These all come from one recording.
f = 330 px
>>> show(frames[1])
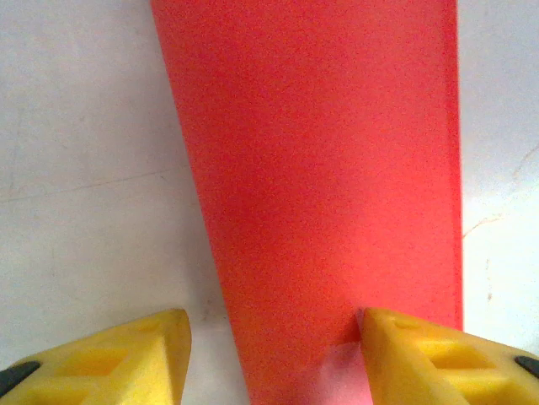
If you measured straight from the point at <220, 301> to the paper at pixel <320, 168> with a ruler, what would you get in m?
0.049 m.
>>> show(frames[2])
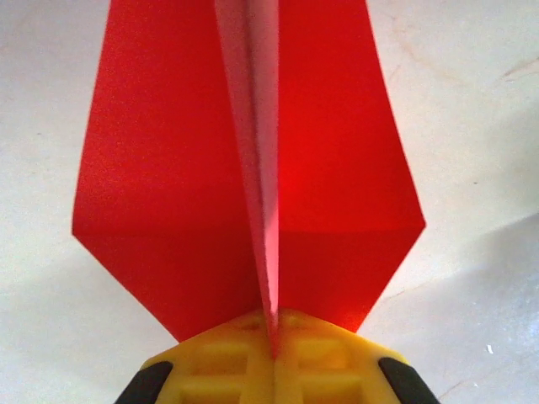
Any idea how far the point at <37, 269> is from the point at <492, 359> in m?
0.190 m.
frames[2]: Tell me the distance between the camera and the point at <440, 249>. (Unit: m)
0.127 m.
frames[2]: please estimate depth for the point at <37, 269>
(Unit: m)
0.103 m.
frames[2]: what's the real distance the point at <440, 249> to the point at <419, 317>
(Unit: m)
0.031 m.
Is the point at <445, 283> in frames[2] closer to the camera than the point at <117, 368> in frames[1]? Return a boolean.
False
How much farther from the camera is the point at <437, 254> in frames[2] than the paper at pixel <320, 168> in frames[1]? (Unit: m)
0.030 m.
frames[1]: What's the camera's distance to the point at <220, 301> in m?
0.098 m.
